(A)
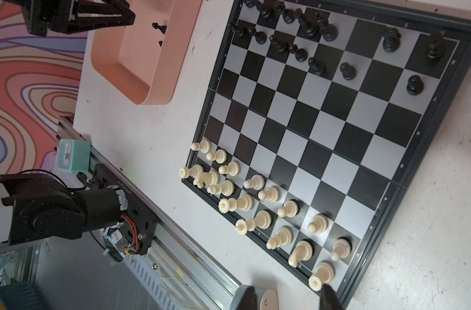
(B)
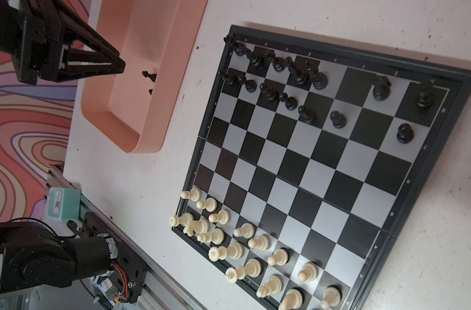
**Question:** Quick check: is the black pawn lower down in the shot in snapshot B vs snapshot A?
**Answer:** yes

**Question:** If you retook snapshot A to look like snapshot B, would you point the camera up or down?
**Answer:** up

